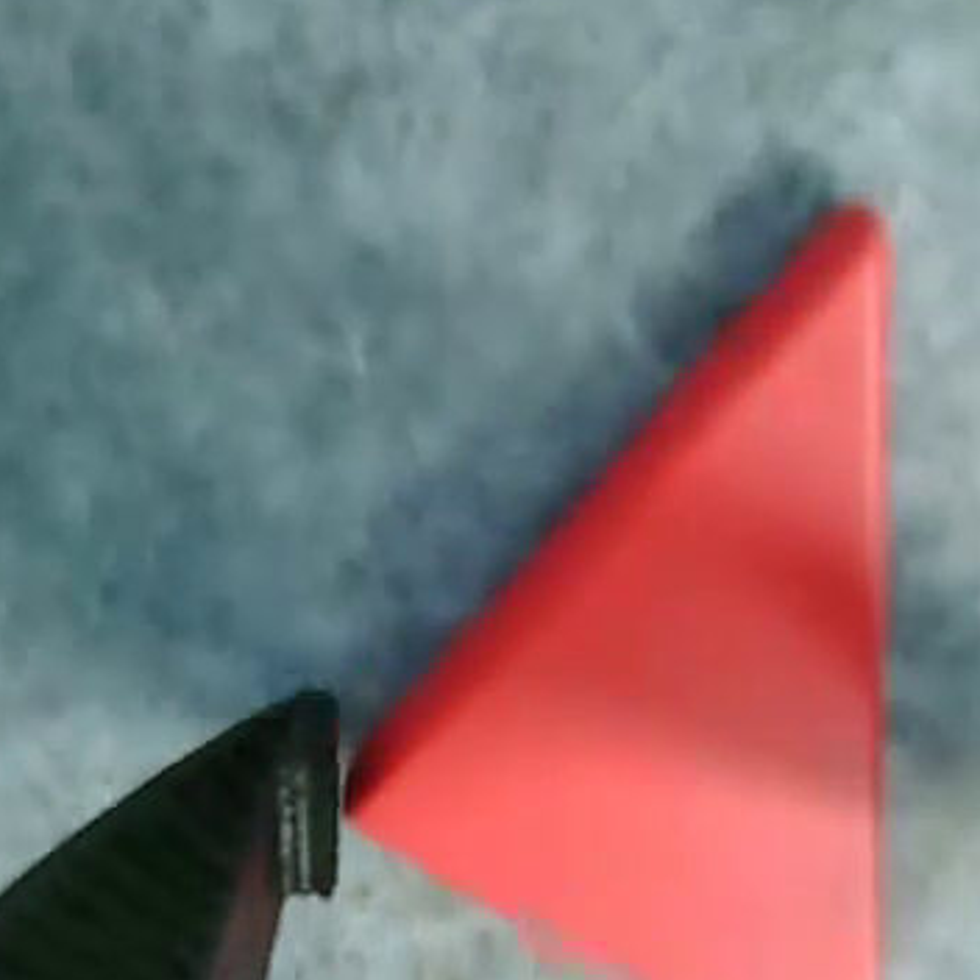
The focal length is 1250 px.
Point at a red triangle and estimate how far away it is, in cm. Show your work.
Pixel: (636, 761)
Edge pixels: (443, 657), (880, 664)
Size in pixels = √((880 − 443)² + (664 − 657)²) = 437 px
Real size ≈ 3.8 cm
Distance = focal length × real size / size in pixels = 1250 × 3.8 / 437 = 10.9 cm
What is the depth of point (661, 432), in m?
0.103
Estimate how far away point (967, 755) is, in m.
0.119
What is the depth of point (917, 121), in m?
0.095
